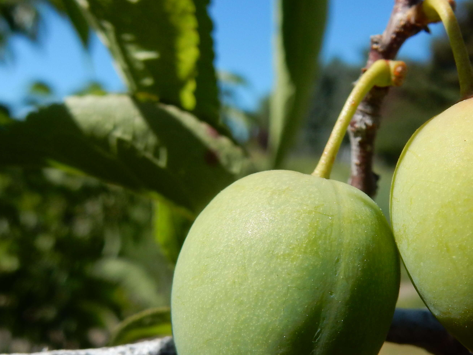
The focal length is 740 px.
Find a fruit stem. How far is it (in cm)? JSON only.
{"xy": [351, 105], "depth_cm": 11.7}
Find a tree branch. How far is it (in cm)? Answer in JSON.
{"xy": [388, 49], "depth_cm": 12.2}
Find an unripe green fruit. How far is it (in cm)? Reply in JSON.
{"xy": [283, 302], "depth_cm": 10.0}
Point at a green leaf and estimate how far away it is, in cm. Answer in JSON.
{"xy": [123, 147], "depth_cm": 13.6}
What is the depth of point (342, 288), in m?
0.101
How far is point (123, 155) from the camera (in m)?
0.137
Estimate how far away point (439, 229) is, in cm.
10.4
